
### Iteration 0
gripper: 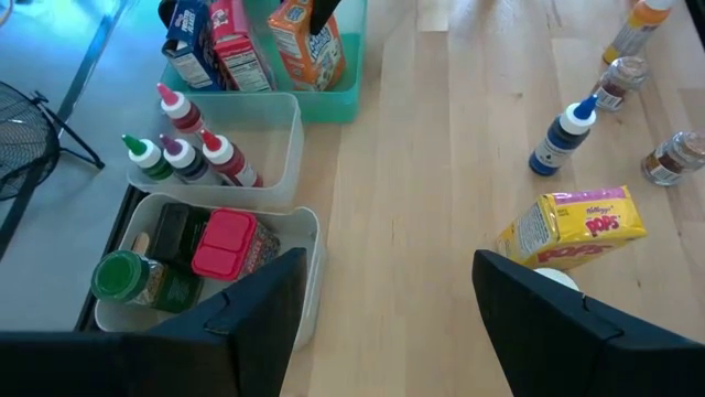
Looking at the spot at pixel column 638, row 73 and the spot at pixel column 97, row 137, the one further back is the spot at pixel column 97, row 137.
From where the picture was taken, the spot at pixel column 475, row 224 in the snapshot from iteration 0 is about 402 mm away.

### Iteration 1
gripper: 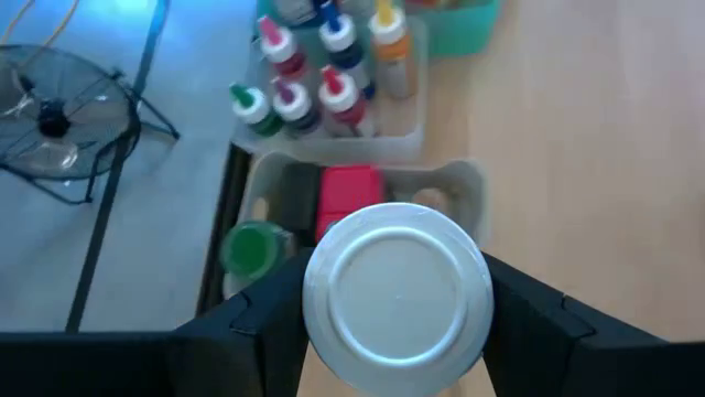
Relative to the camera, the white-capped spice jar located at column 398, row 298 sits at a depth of 82 mm.
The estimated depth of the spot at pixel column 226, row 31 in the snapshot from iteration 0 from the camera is 385 mm.
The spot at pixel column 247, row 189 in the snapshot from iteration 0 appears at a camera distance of 374 mm.
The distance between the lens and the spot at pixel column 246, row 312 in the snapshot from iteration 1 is 65 mm.
